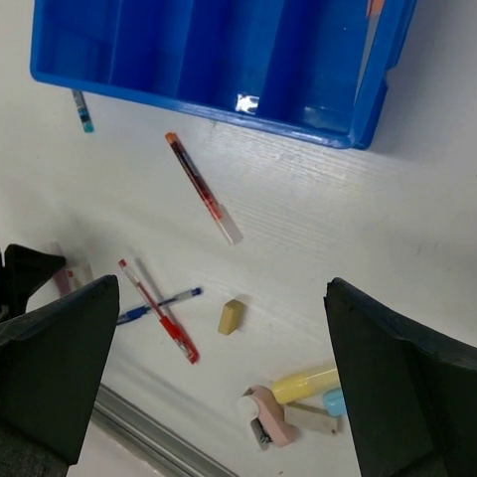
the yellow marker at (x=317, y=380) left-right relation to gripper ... right
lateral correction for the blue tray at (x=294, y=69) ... right
